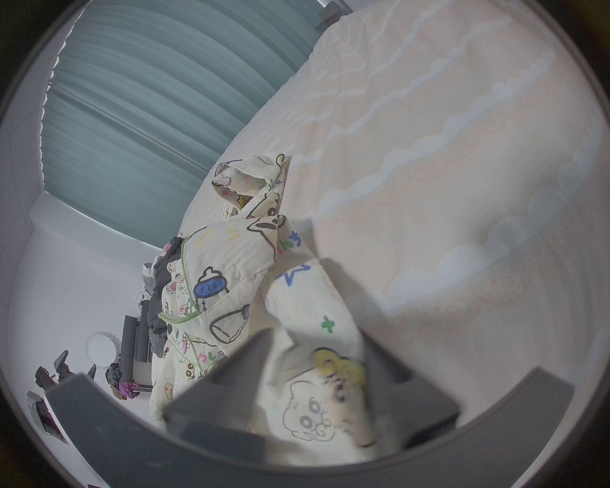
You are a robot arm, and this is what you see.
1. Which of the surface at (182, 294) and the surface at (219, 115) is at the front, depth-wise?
The surface at (182, 294).
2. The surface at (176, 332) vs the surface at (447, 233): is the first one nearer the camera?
No.
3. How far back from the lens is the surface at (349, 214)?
Approximately 4.3 inches.
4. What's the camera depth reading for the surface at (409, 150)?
Approximately 3.7 inches.
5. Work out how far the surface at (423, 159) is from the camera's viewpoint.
Approximately 3.4 inches.
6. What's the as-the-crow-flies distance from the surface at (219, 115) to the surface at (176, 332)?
Approximately 59.1 inches.
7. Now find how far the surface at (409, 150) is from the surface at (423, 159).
Approximately 0.5 inches.
